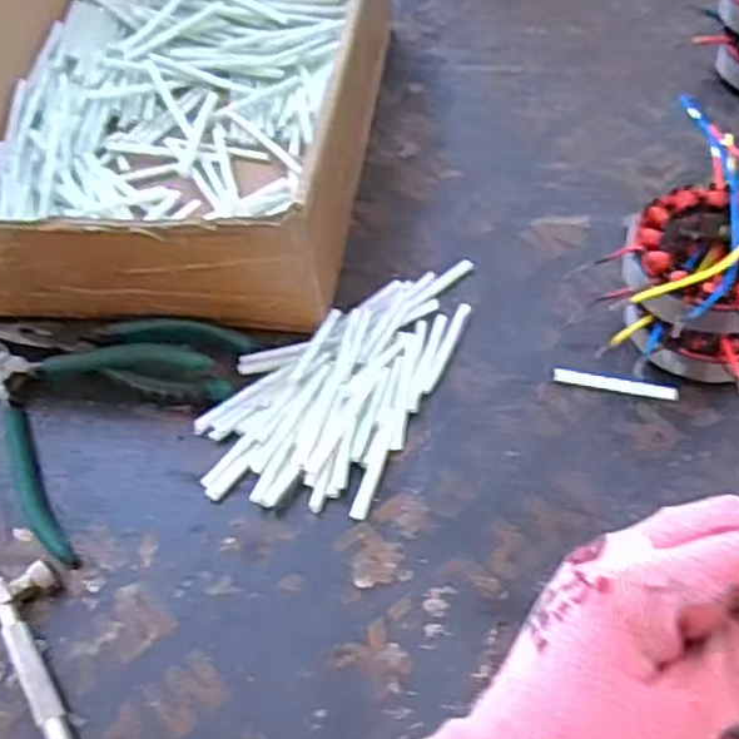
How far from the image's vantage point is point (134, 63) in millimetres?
617

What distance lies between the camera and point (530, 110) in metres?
0.588

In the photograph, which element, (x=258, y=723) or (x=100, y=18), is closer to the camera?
(x=258, y=723)

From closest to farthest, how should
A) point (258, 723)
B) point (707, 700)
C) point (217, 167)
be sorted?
point (707, 700) < point (258, 723) < point (217, 167)

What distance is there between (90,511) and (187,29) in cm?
36.5

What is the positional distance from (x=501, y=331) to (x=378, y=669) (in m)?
0.208

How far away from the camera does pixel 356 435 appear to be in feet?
1.412

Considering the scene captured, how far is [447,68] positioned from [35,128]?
0.281 metres

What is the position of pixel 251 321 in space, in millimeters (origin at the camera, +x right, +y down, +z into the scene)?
(-66, -25, 484)

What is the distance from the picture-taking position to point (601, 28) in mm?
635

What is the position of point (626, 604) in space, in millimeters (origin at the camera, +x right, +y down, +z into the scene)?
(71, 65, 209)

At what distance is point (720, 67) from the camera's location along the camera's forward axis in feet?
1.899

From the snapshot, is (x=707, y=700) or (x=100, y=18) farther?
(x=100, y=18)

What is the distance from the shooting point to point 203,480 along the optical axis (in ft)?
1.415

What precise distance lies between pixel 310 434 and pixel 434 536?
0.086m

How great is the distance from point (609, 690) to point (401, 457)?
0.231 metres

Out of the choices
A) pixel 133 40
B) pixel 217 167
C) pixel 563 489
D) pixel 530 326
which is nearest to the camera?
pixel 563 489

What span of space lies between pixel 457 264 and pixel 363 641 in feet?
0.791

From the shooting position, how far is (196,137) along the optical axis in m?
0.584

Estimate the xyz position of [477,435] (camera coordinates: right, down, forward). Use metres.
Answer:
(0.059, 0.036, 0.432)

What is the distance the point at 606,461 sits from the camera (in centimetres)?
41.4

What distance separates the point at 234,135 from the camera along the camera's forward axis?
58.6 cm

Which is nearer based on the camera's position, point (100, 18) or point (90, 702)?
point (90, 702)
